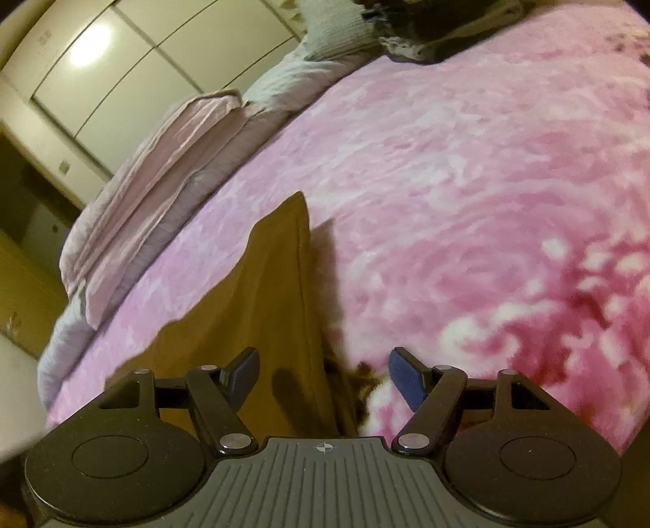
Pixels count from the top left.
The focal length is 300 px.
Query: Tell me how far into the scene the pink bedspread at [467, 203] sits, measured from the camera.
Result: Around 8.9 inches
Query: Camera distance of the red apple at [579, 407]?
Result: I can't tell, because I don't see any red apple.
